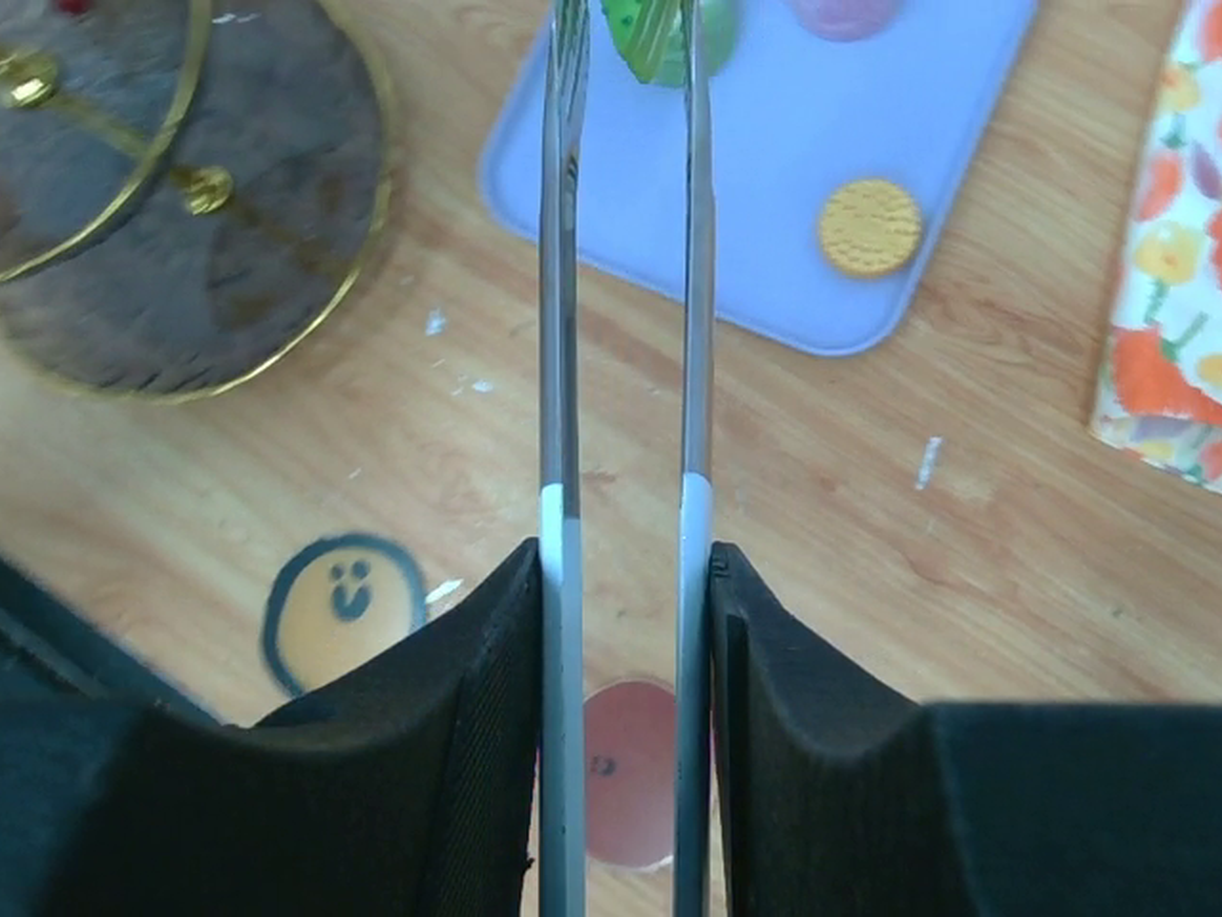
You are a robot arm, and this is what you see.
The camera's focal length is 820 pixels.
In the real world, how wide is the round orange biscuit located at <867, 214>, in meters?

Probably around 0.049 m.

